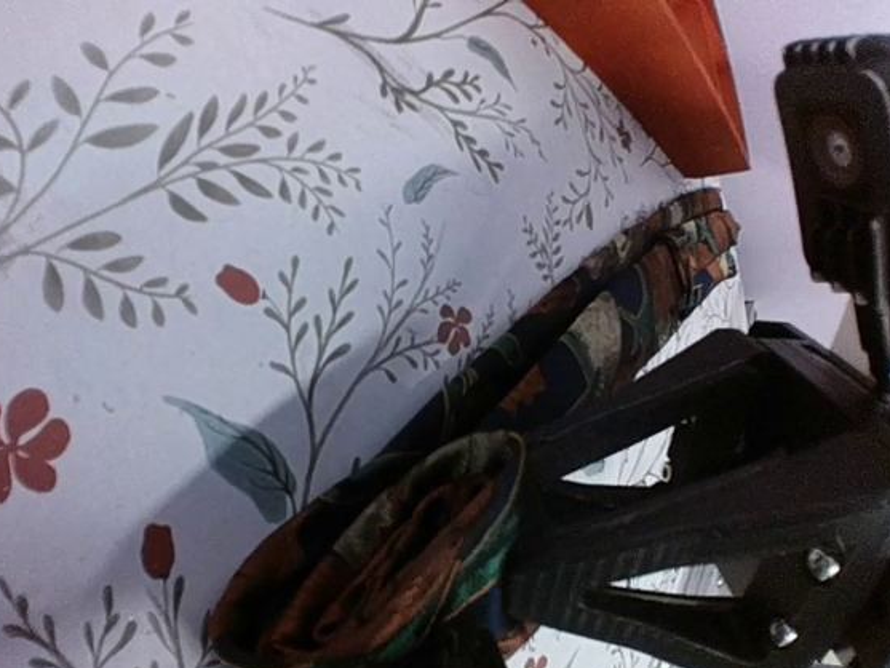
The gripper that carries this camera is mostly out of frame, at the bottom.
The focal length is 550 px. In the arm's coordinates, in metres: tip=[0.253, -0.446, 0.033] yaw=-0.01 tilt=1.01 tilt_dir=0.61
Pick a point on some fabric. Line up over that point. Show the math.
Fabric: at (323, 619)
Spot straight below the gripper: (357, 616)
Gap right in the picture ~ -0.021 m
Gap up in the picture ~ 0.009 m
Picture right, in the arm's axes = (cos(yaw), sin(yaw)) = (cos(-0.01), sin(-0.01)) = (1.000, -0.010)
Picture up, in the arm's axes = (-sin(yaw), cos(yaw)) = (0.010, 1.000)
Move = gap right * picture right + gap up * picture up = -0.021 * (1.000, -0.010) + 0.009 * (0.010, 1.000) = (-0.021, 0.009) m
Target = tip + move = (0.253, -0.446) + (-0.021, 0.009) = (0.232, -0.437) m
Distance to move = sqrt((-0.021)**2 + 0.009**2) = 0.023 m
Already lined up (within 0.02 m)? 0.023 >= 0.02, so no
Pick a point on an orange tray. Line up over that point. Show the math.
Orange tray: at (657, 51)
Spot straight below the gripper: (357, 616)
Gap right in the picture ~ 0.131 m
Gap up in the picture ~ 0.204 m
Picture right, in the arm's axes = (cos(yaw), sin(yaw)) = (cos(-0.01), sin(-0.01)) = (1.000, -0.010)
Picture up, in the arm's axes = (-sin(yaw), cos(yaw)) = (0.010, 1.000)
Move = gap right * picture right + gap up * picture up = 0.131 * (1.000, -0.010) + 0.204 * (0.010, 1.000) = (0.133, 0.203) m
Target = tip + move = (0.253, -0.446) + (0.133, 0.203) = (0.386, -0.243) m
Distance to move = sqrt(0.133**2 + 0.203**2) = 0.243 m
Already lined up (within 0.02 m)? 0.243 >= 0.02, so no
